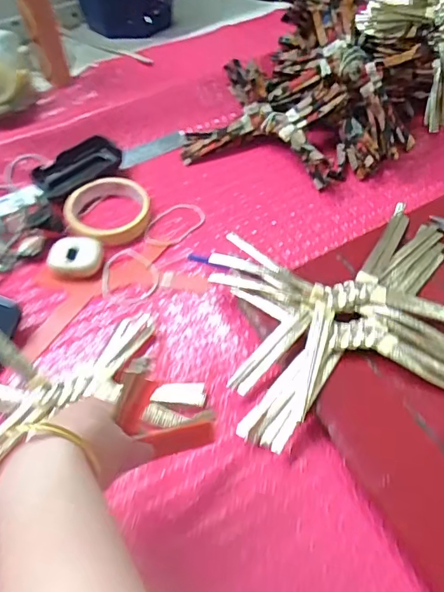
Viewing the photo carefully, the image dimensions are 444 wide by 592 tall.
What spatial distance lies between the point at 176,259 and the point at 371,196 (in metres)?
0.250

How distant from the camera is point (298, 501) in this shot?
1.248ft

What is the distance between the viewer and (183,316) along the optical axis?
0.489 m

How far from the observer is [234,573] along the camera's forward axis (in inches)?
14.03

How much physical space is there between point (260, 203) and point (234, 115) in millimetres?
170

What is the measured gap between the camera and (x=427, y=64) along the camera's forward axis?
1.715 feet

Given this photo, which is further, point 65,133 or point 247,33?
point 247,33

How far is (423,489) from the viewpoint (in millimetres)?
373

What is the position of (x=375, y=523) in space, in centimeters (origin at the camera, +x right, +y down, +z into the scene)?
(11.5, 17.1, 36.5)

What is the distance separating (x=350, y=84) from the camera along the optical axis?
58.1cm

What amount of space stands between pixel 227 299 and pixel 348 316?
122mm

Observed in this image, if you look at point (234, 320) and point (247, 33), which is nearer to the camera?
point (234, 320)

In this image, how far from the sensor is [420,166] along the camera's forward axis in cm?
61.9

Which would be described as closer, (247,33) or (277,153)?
(277,153)

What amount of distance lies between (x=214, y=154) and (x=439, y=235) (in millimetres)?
290

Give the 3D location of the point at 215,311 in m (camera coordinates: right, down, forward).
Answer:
(-0.007, 0.016, 0.489)

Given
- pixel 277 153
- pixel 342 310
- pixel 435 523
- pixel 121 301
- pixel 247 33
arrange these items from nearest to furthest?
pixel 435 523
pixel 342 310
pixel 121 301
pixel 277 153
pixel 247 33

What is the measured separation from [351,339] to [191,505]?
0.629 feet

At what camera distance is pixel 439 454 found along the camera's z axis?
38.3 centimetres

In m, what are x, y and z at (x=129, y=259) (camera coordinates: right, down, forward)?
(-0.098, -0.039, 0.522)

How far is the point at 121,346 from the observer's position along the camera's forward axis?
44.6 cm

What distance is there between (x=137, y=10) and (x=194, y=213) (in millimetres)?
388

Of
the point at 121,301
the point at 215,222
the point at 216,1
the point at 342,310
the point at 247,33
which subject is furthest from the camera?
the point at 216,1
